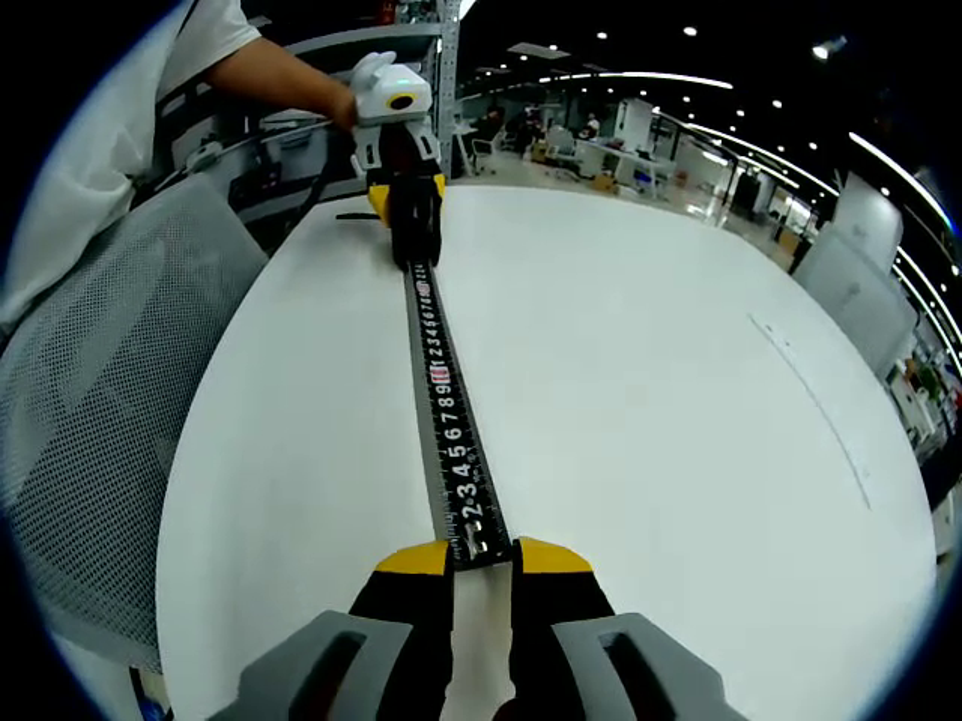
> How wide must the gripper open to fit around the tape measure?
The tape measure: about 29 mm.
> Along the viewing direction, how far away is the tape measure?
127 mm, roughly.
